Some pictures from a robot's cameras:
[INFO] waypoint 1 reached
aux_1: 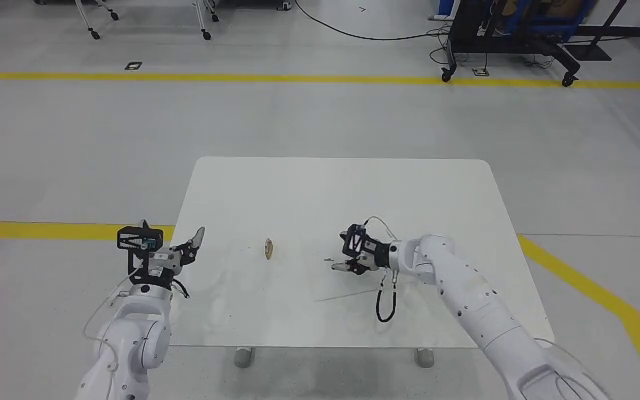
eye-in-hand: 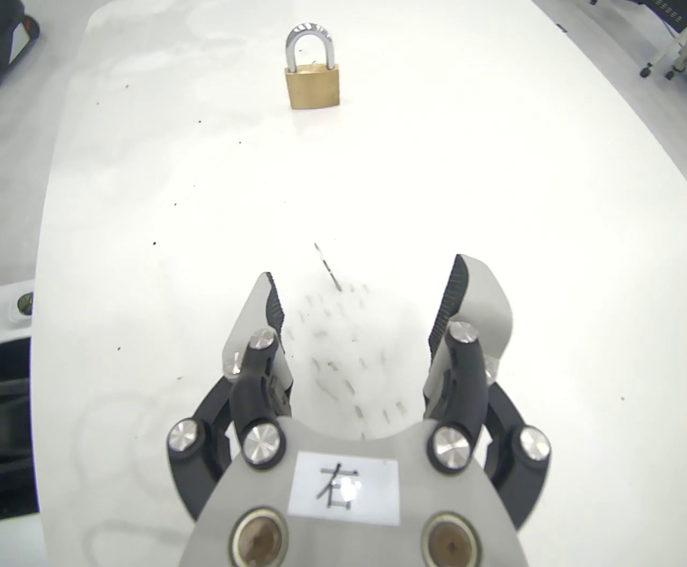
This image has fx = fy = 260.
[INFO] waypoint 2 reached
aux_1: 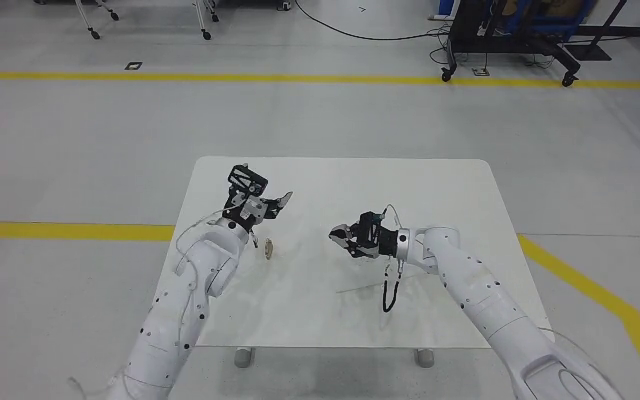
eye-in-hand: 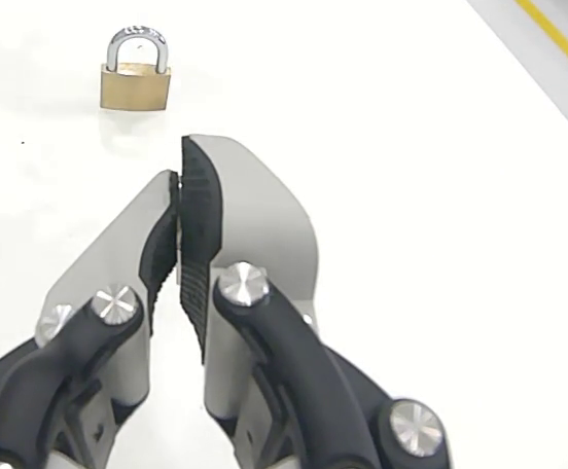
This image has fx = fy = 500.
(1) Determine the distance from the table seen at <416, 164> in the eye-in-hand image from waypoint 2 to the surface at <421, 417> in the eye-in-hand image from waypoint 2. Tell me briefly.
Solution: ~305 mm
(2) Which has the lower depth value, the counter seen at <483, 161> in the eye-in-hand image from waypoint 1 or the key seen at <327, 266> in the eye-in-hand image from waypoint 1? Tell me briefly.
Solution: The key is in front.
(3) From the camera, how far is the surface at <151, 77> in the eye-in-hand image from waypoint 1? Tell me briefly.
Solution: About 251 mm.
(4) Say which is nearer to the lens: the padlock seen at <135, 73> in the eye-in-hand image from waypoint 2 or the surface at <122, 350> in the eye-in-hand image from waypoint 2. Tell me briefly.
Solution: The surface at <122, 350> in the eye-in-hand image from waypoint 2 is in front.
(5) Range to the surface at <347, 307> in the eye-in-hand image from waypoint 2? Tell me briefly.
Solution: The surface at <347, 307> in the eye-in-hand image from waypoint 2 sits about 291 mm away.
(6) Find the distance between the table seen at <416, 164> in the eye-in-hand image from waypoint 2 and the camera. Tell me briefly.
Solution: Its depth is about 369 mm.
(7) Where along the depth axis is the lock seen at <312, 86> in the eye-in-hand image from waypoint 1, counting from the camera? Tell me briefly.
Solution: About 216 mm from the camera.
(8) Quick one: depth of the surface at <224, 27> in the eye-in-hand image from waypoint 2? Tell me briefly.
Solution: That's 390 mm.
